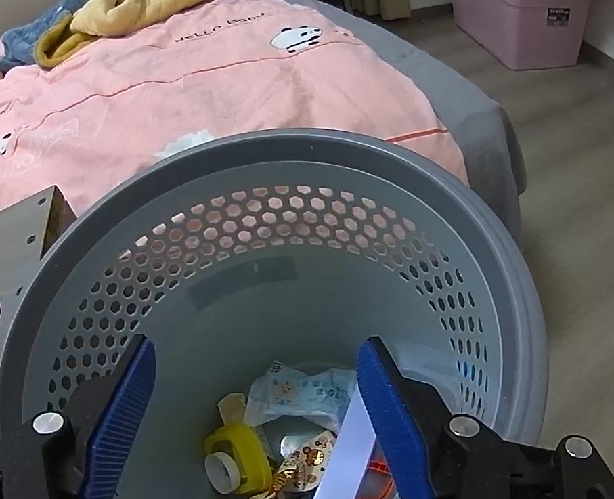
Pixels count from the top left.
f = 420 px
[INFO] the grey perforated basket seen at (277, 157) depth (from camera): 0.248 metres
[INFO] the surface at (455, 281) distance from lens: 0.204 metres
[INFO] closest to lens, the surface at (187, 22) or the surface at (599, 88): The surface at (187, 22)
